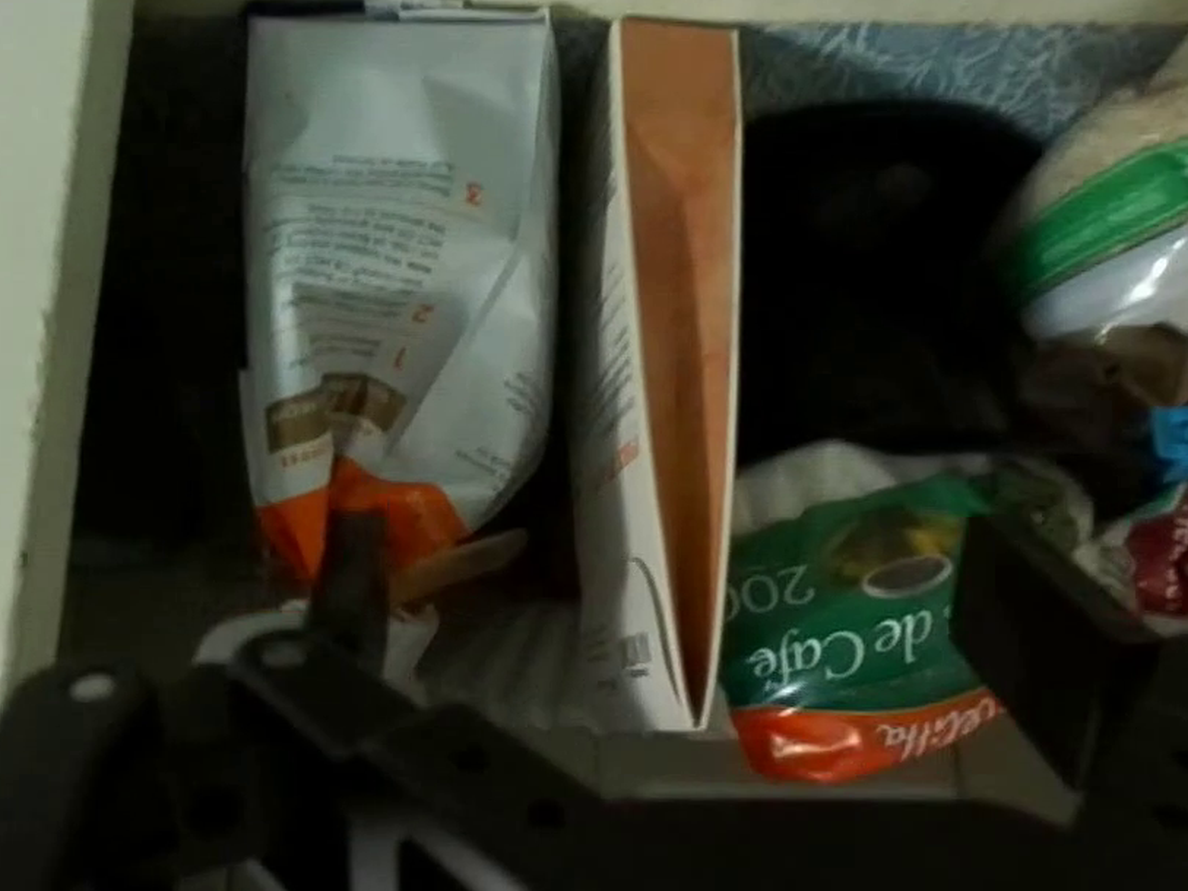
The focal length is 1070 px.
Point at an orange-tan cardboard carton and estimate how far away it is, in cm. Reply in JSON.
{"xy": [681, 276], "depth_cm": 23.2}
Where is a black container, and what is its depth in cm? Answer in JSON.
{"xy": [859, 260], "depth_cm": 30.3}
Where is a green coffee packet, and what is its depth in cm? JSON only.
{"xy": [845, 602], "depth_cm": 24.4}
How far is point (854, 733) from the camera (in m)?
0.242
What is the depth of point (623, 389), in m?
0.233
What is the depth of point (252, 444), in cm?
21.7
